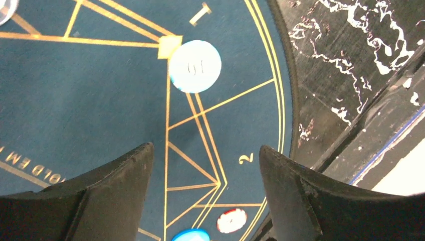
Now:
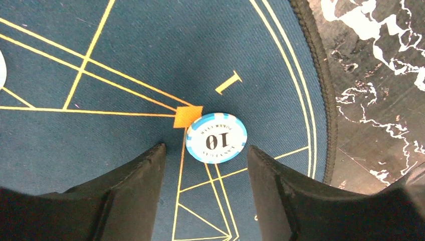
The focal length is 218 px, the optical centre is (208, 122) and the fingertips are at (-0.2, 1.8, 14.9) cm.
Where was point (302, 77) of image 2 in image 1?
[258, 9]
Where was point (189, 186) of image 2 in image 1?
[176, 121]
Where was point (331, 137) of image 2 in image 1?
[290, 69]
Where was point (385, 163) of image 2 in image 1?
[342, 100]
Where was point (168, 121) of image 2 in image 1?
[153, 51]
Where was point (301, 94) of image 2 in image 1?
[259, 26]
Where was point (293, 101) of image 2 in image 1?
[254, 33]
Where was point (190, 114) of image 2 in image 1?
[171, 44]
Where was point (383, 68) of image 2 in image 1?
[320, 5]
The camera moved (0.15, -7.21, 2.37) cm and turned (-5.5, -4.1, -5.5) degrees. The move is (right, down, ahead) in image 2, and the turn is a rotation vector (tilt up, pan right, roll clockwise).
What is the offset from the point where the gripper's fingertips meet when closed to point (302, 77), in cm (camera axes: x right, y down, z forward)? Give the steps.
In image 1: (258, 9)
Lens distortion: small
With the camera's turn undone = (258, 9) rotated by (5.5, 4.1, 5.5) degrees = (291, -15)
Disparity in y = -15 - 77 = -92 px
Pixels from centre = -15 - 122 = -137 px
Depth = (focal length * move down - pixels from centre * move ahead) / disparity = (218 * (-7.21) - (-137) * 2.37) / (-92) = (-1571.78 - (-324.69)) / (-92) = -1247.09 / (-92) = 13.6 cm
Right of the camera = (x - centre x) * depth / focal length = (302 - 208) * 13.6 / 218 = 5.9 cm
Down from the camera = (y - centre y) * depth / focal length = (77 - 122) * 13.6 / 218 = -2.8 cm
From the fingertips = (right, down, depth) - fingertips = (5.9, -2.8, 13.6) - (-0.2, 1.8, 14.9) = (6.1, -4.6, -1.3) cm
Would closing now pinch that exact spot? no
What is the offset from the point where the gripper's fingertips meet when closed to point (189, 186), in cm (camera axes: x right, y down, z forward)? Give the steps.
In image 1: (176, 121)
Lens distortion: small
With the camera's turn undone = (176, 121) rotated by (5.5, 4.1, 5.5) degrees = (193, 98)
Disparity in y = 98 - 186 = -88 px
Pixels from centre = 98 - 122 = -24 px
Depth = (focal length * move down - pixels from centre * move ahead) / disparity = (218 * (-7.21) - (-24) * 2.37) / (-88) = (-1571.78 - (-56.88)) / (-88) = -1514.9 / (-88) = 17.2 cm
Right of the camera = (x - centre x) * depth / focal length = (189 - 208) * 17.2 / 218 = -1.5 cm
Down from the camera = (y - centre y) * depth / focal length = (186 - 122) * 17.2 / 218 = 5.0 cm
From the fingertips = (right, down, depth) - fingertips = (-1.5, 5.0, 17.2) - (-0.2, 1.8, 14.9) = (-1.3, 3.2, 2.3) cm
Would closing now pinch that exact spot? no
